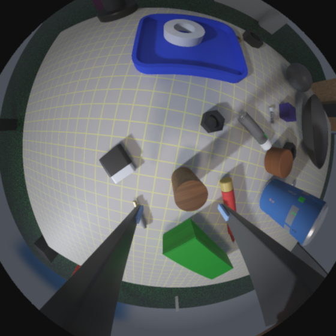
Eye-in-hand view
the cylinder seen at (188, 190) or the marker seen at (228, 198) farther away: The marker.
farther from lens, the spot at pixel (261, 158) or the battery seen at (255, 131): The spot at pixel (261, 158).
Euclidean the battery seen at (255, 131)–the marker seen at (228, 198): 9.9 cm.
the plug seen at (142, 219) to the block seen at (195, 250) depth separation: 2.9 cm.
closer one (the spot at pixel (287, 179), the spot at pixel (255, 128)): The spot at pixel (255, 128).
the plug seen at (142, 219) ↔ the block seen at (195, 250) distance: 8.6 cm.
